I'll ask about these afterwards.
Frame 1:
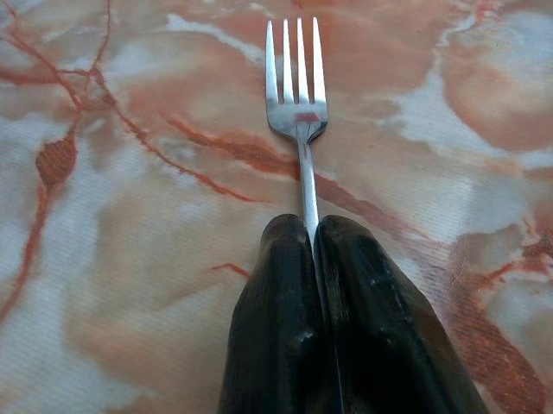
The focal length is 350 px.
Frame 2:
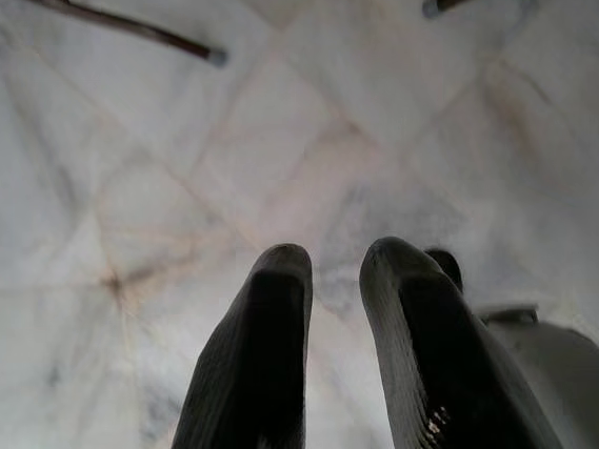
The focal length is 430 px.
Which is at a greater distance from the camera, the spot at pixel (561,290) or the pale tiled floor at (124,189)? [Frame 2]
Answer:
the pale tiled floor at (124,189)
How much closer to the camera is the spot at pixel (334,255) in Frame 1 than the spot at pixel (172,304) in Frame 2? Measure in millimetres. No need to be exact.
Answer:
631 mm
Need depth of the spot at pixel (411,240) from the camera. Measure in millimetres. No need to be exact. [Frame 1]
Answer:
around 99 mm
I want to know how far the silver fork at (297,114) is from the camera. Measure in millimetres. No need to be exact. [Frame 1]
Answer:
around 123 mm
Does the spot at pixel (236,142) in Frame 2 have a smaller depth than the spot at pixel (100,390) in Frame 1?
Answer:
no
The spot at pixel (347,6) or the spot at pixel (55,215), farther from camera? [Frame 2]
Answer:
the spot at pixel (55,215)
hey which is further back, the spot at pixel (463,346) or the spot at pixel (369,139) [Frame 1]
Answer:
the spot at pixel (369,139)
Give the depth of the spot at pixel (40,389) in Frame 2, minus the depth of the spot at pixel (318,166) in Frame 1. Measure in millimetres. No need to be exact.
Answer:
668 mm
